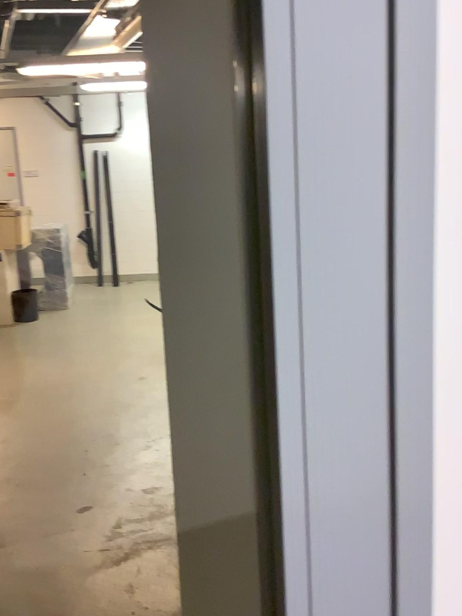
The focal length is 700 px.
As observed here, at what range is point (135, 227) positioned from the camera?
106 inches

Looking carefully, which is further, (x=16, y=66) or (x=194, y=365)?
(x=16, y=66)

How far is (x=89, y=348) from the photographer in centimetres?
269

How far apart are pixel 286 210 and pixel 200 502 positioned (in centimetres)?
85

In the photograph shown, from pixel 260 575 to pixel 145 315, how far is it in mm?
2070

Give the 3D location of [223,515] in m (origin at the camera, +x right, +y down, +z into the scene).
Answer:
(-0.01, 0.32, 1.08)

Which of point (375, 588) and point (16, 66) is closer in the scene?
point (375, 588)

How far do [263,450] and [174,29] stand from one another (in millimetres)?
713

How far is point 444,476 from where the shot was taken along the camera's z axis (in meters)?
0.58

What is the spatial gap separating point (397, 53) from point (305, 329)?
0.21 m

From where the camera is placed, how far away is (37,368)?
102 inches

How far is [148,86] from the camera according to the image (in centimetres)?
121

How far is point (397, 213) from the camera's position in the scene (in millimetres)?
512

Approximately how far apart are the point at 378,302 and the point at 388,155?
0.35 feet

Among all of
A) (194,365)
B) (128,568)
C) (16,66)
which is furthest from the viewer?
(128,568)

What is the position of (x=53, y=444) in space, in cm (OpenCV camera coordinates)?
(-69, 52, 271)

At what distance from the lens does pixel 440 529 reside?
1.95 ft

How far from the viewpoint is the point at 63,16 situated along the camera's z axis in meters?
2.43

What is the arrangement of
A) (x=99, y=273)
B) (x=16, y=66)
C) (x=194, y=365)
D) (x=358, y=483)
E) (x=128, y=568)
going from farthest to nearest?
(x=128, y=568) → (x=99, y=273) → (x=16, y=66) → (x=194, y=365) → (x=358, y=483)

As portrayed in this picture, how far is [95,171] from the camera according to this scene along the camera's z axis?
2.57 meters

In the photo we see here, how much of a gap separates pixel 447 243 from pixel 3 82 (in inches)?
87.8

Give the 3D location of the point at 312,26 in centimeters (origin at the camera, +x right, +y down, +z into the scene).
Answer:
(5, -19, 46)

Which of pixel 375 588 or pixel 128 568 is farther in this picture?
pixel 128 568
